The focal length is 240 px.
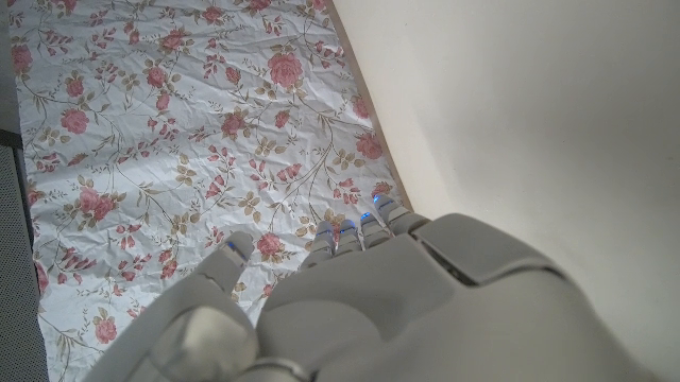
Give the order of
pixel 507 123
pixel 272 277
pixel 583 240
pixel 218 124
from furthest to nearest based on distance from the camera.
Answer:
1. pixel 218 124
2. pixel 272 277
3. pixel 507 123
4. pixel 583 240

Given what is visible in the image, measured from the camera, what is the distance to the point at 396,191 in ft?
1.699

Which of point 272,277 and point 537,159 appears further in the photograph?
point 272,277

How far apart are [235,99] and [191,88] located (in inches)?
4.53

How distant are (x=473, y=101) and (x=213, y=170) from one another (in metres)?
0.531

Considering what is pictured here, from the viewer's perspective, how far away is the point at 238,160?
542 mm

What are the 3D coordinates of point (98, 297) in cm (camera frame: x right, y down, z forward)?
(-50.3, 19.8, 50.7)

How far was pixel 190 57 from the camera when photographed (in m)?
0.602

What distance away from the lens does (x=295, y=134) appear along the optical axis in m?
0.550

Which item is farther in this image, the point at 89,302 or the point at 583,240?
the point at 89,302

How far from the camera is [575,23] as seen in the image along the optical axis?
0.323 ft

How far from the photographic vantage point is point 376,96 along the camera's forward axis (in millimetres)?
390

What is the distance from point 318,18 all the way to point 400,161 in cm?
44.0

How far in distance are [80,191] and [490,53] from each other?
0.822 meters

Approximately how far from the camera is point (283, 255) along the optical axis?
0.493m

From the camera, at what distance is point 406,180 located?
1.285 ft

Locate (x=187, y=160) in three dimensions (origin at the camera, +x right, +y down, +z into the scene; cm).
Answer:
(-34.0, -7.6, 55.0)

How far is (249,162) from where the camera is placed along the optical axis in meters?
0.540

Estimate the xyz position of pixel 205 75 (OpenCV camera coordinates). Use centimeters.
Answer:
(-32.1, -27.6, 59.1)

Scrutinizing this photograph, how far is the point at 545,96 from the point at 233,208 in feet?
1.742

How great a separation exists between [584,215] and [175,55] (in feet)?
2.615

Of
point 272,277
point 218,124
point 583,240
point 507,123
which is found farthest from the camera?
point 218,124

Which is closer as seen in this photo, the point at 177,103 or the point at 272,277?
the point at 272,277
